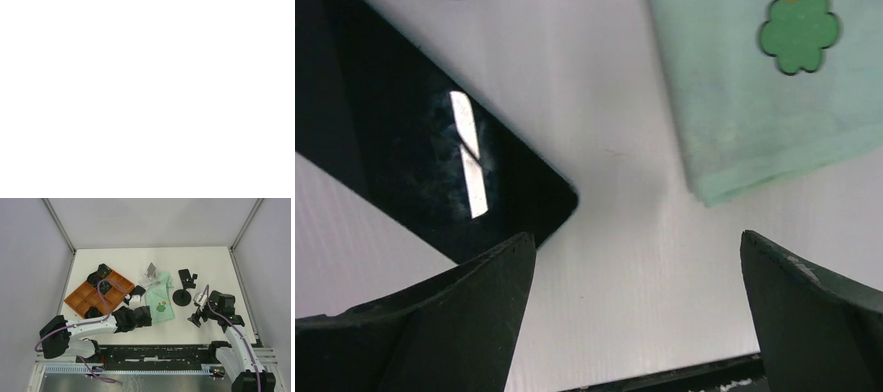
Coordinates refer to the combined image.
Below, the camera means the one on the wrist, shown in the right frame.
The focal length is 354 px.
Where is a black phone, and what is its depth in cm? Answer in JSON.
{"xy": [413, 163], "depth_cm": 16.6}
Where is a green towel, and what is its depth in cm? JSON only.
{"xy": [779, 107], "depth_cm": 20.0}
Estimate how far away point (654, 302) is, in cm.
21.9
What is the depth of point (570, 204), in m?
0.187
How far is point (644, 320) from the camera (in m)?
0.220
